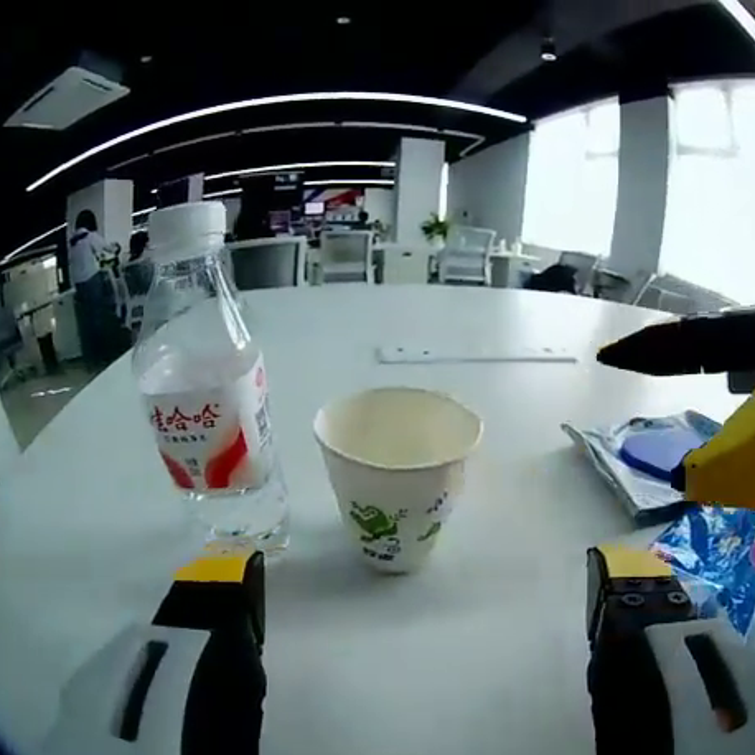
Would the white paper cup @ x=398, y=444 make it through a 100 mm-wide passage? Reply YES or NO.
YES

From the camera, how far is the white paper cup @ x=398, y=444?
181 mm

